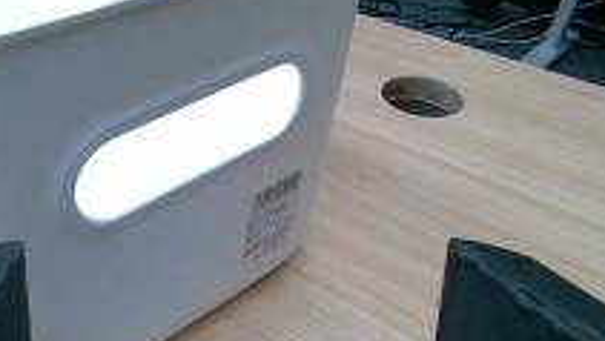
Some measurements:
1. I'd like the distance from the camera to the spot at pixel [141, 170]. Measure in metres. Number only.
0.317
2. I'd like the distance from the camera to the spot at pixel [405, 279]. Measure in metres. Number only.
0.283
3. I'd like the distance from the camera to the spot at pixel [159, 47]. Measure in metres. Number only.
0.149
4. I'd like the distance from the camera to the spot at pixel [144, 222]. Measure in metres. Number only.
0.181
